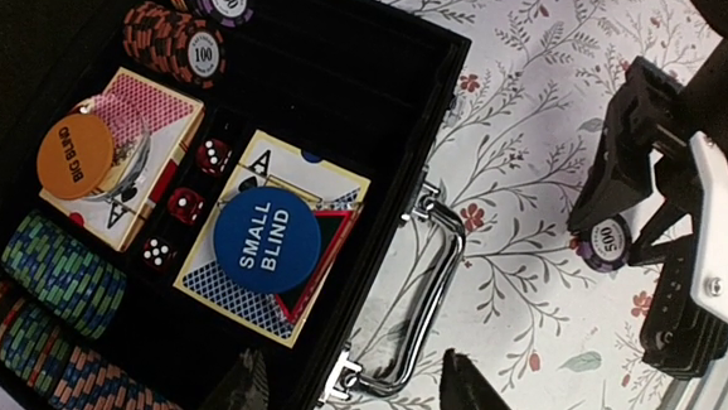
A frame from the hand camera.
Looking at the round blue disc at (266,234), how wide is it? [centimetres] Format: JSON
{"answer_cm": 4.9}

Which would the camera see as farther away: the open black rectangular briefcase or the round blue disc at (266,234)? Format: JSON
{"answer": "open black rectangular briefcase"}

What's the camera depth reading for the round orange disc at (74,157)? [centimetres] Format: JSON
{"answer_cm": 19.2}

